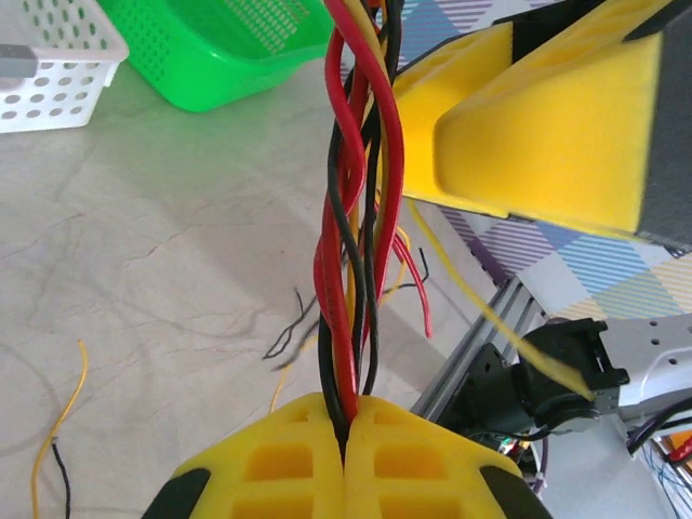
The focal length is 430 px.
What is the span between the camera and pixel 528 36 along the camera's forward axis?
4.81 inches

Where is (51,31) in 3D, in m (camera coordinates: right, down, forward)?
(-0.223, -0.177, 0.325)

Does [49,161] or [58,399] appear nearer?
[58,399]

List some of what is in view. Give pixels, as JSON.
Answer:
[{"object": "cables", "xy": [351, 238]}]

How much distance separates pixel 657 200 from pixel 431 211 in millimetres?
575

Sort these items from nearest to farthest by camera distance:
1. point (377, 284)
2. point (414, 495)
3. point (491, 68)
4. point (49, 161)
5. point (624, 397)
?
point (414, 495) < point (377, 284) < point (491, 68) < point (49, 161) < point (624, 397)

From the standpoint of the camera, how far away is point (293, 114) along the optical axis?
0.540 metres

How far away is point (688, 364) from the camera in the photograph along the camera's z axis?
0.326 meters

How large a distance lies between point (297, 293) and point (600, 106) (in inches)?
13.20

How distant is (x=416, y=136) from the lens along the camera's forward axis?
10.7 centimetres

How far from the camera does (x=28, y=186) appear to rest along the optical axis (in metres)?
0.288

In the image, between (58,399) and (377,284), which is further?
(58,399)

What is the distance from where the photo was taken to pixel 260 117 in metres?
0.493

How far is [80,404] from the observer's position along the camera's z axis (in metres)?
0.243

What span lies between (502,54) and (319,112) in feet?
1.605

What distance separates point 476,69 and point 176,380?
0.852 ft

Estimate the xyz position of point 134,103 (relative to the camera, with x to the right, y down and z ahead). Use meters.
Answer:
(-0.187, -0.144, 0.384)

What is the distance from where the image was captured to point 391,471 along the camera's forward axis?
0.232 ft
